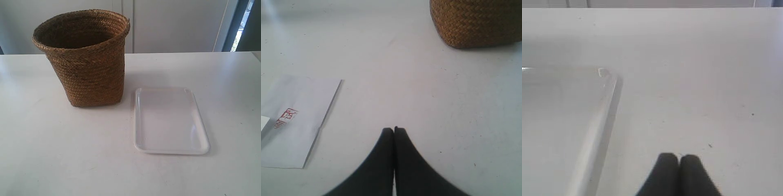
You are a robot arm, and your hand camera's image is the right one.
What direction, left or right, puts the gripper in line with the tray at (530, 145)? left
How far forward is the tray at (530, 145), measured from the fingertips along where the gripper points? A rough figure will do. roughly 23 centimetres
